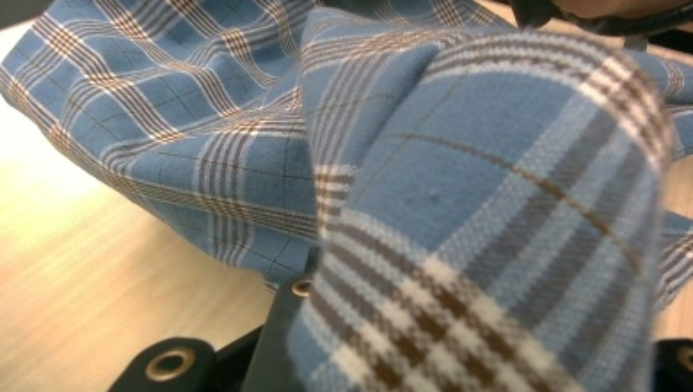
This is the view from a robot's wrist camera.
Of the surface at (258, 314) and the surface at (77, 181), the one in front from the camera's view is the surface at (258, 314).
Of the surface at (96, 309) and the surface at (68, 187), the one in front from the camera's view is the surface at (96, 309).
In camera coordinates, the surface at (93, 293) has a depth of 0.199 m.
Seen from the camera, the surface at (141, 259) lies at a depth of 0.212 m.
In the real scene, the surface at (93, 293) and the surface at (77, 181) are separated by 0.089 m, point to point.
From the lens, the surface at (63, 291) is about 0.200 m away.
